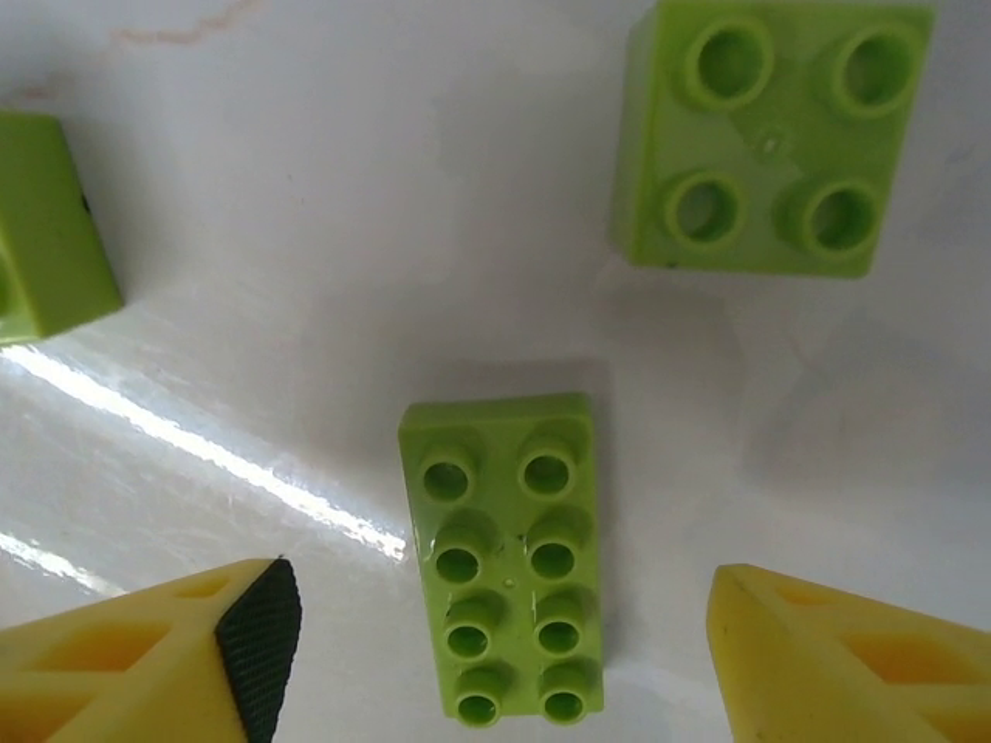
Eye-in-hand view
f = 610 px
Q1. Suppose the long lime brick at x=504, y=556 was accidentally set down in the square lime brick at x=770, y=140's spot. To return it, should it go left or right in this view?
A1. left

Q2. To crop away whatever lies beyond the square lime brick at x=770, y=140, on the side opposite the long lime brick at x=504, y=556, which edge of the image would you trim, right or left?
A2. right

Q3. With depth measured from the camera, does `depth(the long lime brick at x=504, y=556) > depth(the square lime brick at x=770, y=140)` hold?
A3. yes

